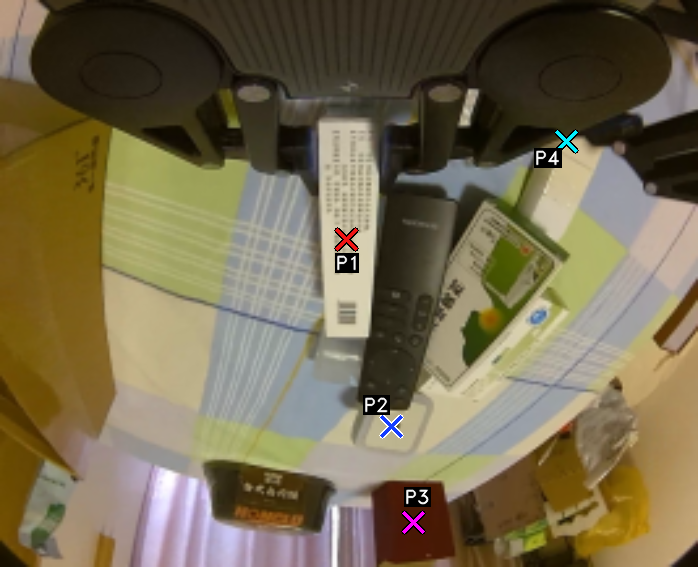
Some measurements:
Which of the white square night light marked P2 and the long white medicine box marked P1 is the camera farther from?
The white square night light
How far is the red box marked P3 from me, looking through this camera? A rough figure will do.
Around 37 centimetres
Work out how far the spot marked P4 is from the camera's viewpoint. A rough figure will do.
Around 14 centimetres
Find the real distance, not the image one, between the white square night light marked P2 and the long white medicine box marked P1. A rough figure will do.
Around 19 centimetres
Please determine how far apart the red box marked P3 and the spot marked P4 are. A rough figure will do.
Around 51 centimetres
